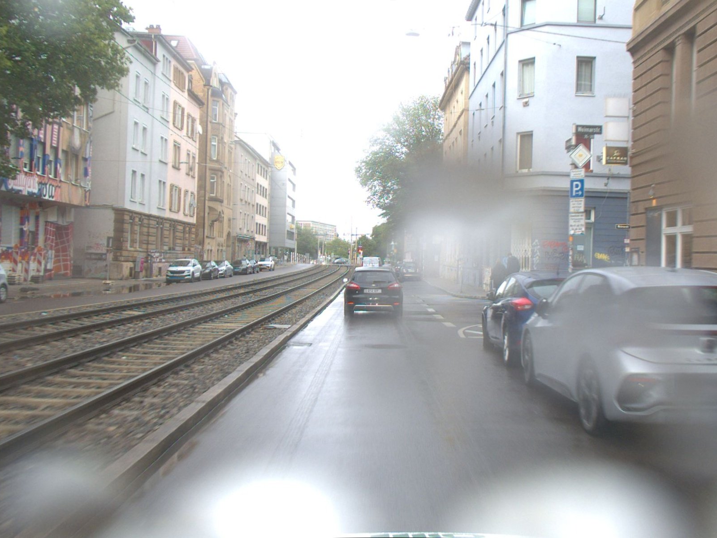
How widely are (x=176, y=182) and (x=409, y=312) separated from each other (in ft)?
141

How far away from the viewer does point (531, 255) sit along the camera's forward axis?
112 ft

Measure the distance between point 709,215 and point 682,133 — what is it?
2116mm

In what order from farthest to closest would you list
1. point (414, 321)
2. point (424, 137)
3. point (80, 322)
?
1. point (424, 137)
2. point (414, 321)
3. point (80, 322)

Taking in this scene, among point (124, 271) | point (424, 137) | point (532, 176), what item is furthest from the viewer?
point (424, 137)

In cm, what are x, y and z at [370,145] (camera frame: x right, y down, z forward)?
(137, -1286, 7869)

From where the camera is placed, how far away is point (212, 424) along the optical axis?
729 centimetres

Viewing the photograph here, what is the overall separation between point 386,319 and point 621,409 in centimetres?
1524

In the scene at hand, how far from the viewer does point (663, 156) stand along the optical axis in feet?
50.8

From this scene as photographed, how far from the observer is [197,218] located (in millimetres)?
71533

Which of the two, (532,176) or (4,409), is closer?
(4,409)

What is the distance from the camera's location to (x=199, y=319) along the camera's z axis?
66.4 ft

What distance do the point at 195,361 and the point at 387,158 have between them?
63.8m

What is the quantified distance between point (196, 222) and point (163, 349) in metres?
56.1

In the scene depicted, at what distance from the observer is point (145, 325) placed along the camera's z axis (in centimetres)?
1751

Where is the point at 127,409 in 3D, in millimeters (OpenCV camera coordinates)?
(-2428, 1406, 7742)

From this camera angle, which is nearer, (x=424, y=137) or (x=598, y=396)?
(x=598, y=396)

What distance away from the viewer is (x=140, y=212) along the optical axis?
51.5 metres

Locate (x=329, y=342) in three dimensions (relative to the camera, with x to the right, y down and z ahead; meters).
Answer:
(-0.60, 1.47, 15.26)

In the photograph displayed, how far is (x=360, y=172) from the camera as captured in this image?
76.2m

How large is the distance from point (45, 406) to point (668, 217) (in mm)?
12874

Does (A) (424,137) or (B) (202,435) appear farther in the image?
(A) (424,137)

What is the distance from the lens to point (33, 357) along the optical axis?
1159 cm
